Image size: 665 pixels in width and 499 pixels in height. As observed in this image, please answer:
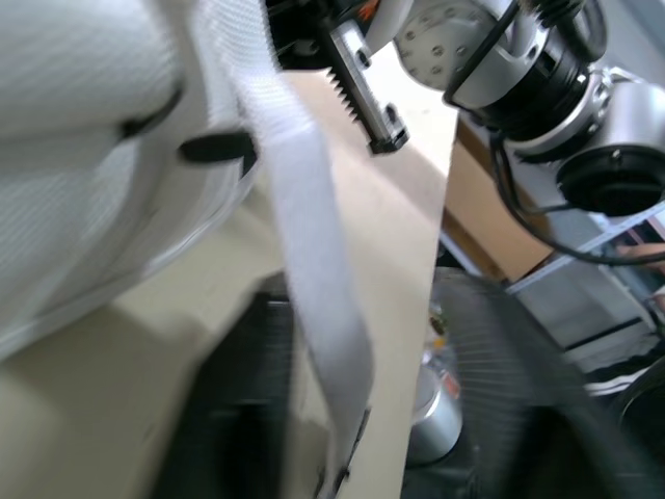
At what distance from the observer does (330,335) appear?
0.243 ft

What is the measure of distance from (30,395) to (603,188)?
28.1cm

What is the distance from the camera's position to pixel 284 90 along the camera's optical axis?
0.239 feet

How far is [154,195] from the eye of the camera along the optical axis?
3.41 inches

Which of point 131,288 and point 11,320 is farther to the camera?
point 131,288

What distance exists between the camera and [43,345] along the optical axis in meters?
0.099

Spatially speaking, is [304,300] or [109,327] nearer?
[304,300]

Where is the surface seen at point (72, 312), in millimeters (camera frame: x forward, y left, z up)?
(100, 65, -15)

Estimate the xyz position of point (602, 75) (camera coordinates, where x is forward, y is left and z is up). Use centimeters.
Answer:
(21.8, -14.5, 9.5)

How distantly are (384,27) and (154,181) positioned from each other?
0.098 meters

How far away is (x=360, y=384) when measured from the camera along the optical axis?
0.083 metres

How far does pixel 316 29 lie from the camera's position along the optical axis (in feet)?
0.402

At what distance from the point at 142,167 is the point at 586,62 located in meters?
0.221

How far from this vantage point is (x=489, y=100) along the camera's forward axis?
0.218 metres

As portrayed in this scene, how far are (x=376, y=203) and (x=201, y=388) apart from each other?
19.4 centimetres

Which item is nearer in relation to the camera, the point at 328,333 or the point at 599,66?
the point at 328,333

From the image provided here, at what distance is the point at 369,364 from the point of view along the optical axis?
8.4 centimetres

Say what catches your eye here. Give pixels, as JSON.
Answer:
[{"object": "loose white strap", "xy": [312, 260]}]
